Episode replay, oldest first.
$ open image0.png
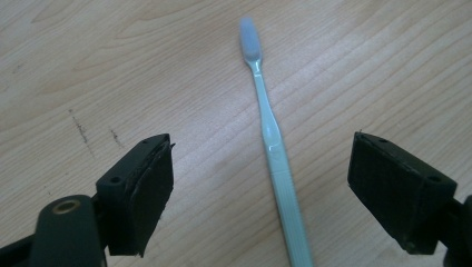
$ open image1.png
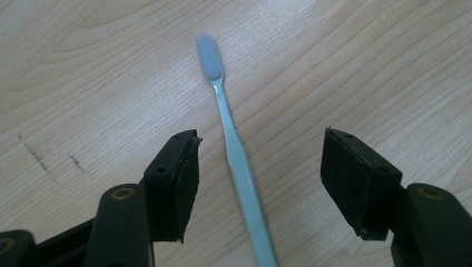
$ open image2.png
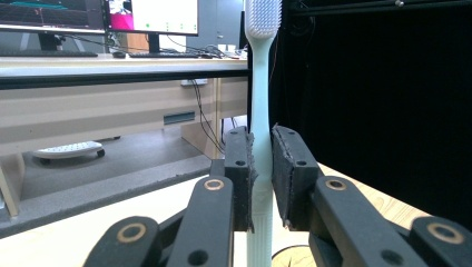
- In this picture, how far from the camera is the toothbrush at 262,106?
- Looks like 10.0 centimeters.
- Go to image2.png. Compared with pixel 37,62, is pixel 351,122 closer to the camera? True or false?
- false
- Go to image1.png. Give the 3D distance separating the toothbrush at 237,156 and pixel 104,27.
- My estimate is 11.8 centimeters.
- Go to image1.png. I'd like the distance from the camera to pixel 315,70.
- Pixel 315,70 sits about 15.2 centimeters away.
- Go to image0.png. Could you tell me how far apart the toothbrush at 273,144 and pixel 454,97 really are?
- Around 11.7 centimeters, point to point.
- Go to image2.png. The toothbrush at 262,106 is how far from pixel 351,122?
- Just about 130.3 centimeters.
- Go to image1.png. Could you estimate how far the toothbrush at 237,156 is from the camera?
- I'd say 15.8 centimeters.
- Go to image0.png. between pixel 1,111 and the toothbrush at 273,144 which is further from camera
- I'd go with pixel 1,111.
